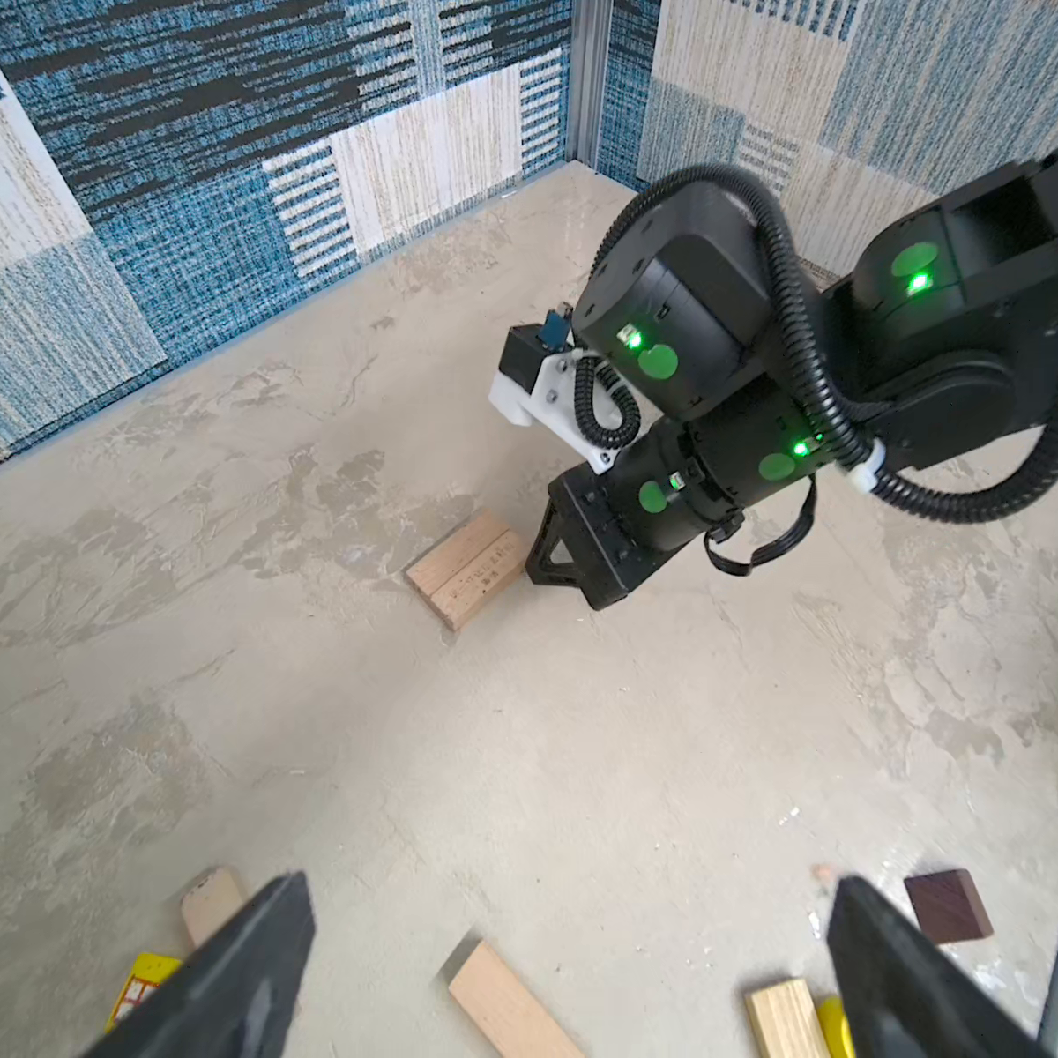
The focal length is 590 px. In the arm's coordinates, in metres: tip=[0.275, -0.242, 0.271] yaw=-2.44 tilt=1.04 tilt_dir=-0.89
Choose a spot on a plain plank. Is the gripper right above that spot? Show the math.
Plain plank: at (509, 1007)
Spot straight below the gripper: (542, 899)
Offset right in the picture ≈ -0.014 m
Offset up in the picture ≈ -0.040 m
Picture right, in the arm's axes = (cos(yaw), sin(yaw)) = (cos(-2.44), sin(-2.44)) = (-0.764, -0.645)
Picture up, in the arm's axes = (-sin(yaw), cos(yaw)) = (0.645, -0.764)
Move = offset right · picture right + offset up · picture up = -0.014 · (-0.764, -0.645) + (-0.040) · (0.645, -0.764) = (-0.015, 0.040) m
Goal = tip + move = (0.275, -0.242) + (-0.015, 0.040) = (0.260, -0.202) m
Length of the move = √((-0.015)² + 0.040²) = 0.043 m
Lined up (within 0.02 m)? 0.043 ≥ 0.02, so no
